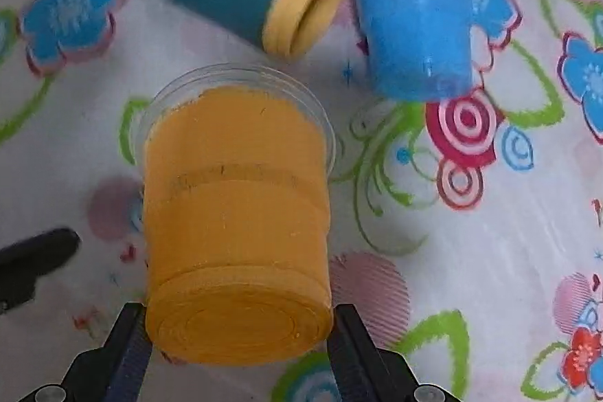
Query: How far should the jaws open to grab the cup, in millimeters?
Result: About 55 mm
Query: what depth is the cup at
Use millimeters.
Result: About 110 mm
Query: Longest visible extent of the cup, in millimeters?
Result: About 89 mm
